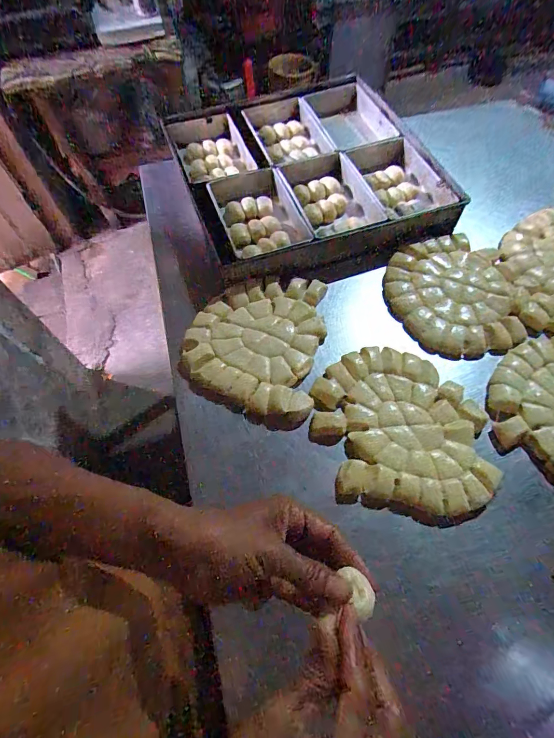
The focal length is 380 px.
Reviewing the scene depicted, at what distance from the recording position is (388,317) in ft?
1.981

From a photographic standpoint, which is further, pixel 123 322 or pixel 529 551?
pixel 123 322

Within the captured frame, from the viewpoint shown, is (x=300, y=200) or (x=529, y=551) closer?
(x=529, y=551)

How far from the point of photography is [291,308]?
24.02 inches

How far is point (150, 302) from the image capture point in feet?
5.789

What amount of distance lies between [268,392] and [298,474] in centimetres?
11.9

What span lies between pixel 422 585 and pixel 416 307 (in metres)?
0.385

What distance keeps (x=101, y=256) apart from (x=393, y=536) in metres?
1.842

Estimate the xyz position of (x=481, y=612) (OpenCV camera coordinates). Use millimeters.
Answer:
(228, 271, 423)

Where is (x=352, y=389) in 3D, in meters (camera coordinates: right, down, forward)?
(0.106, 0.030, 0.535)

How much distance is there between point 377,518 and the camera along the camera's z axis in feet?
1.535

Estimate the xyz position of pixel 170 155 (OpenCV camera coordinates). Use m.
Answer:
(-0.214, -0.429, 0.764)

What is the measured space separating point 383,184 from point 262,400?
50.6 cm

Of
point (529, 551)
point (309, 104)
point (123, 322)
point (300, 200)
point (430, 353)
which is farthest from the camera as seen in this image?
point (123, 322)

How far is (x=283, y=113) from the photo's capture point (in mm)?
896

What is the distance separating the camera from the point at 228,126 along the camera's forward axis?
0.828m

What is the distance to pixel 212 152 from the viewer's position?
777mm

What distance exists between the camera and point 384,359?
1.822 feet

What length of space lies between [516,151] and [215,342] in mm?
1059

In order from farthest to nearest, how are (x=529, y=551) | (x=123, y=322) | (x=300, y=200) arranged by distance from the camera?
1. (x=123, y=322)
2. (x=300, y=200)
3. (x=529, y=551)

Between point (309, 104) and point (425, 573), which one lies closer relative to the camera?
point (425, 573)

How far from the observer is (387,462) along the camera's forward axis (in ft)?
1.592

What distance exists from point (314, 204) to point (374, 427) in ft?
1.441
